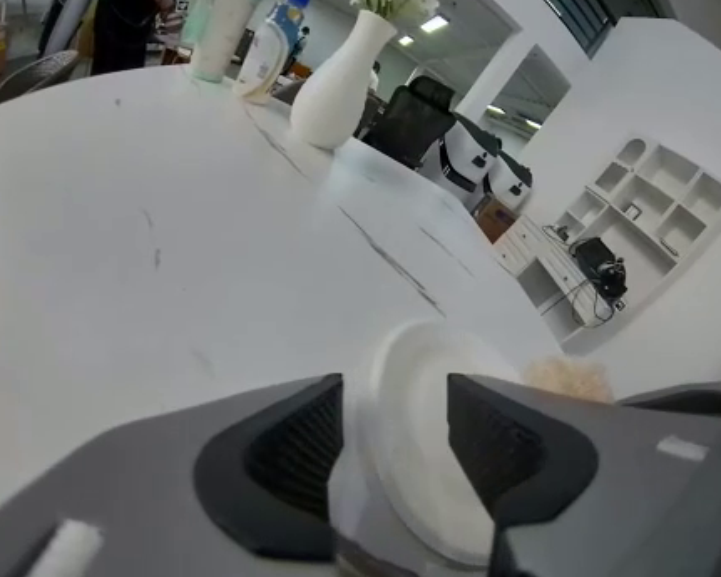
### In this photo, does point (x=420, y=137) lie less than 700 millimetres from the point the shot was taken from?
No

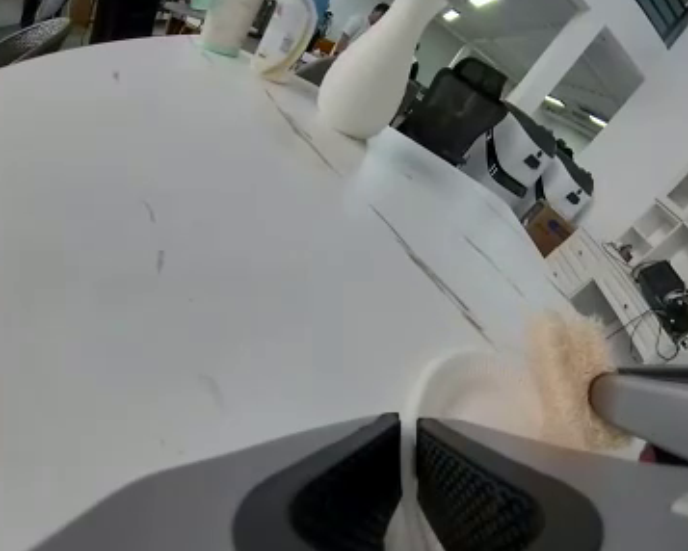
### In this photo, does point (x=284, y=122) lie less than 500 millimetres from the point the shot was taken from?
Yes

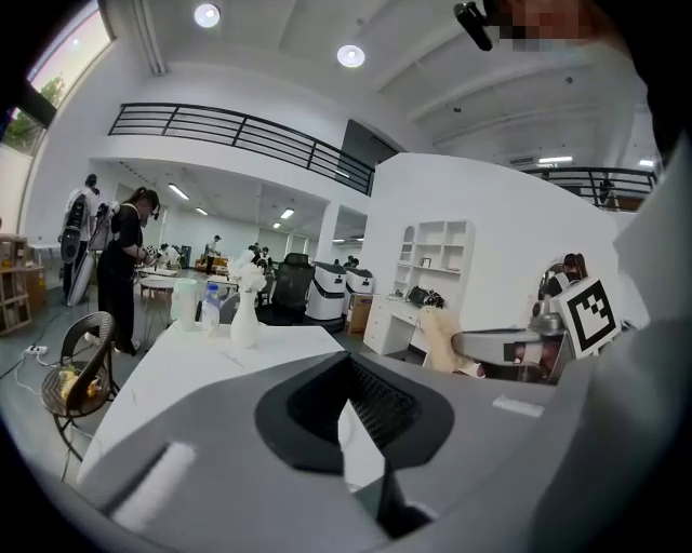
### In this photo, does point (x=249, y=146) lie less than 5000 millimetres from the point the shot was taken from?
Yes

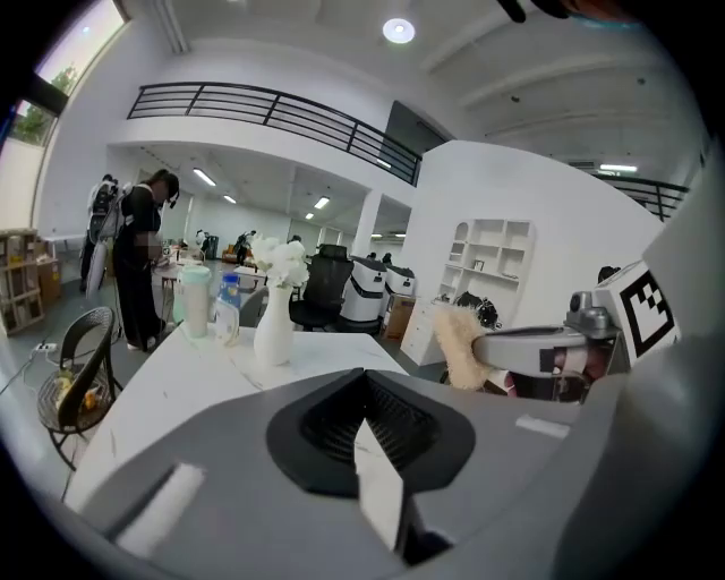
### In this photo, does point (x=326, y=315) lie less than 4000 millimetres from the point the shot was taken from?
Yes

